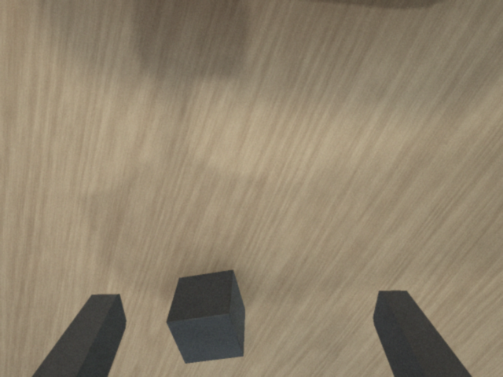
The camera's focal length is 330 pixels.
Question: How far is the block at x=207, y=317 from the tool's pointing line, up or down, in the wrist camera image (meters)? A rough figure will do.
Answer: 0.06 m down

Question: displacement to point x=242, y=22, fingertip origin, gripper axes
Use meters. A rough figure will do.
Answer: 0.00 m to the left / 0.07 m up / 0.08 m forward

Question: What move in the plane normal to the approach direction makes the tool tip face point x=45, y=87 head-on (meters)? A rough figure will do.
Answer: 0.09 m to the left / 0.04 m up

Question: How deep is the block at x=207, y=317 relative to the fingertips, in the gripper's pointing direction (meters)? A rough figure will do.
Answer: About 0.05 m

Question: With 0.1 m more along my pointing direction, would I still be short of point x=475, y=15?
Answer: No

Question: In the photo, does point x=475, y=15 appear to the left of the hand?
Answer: No

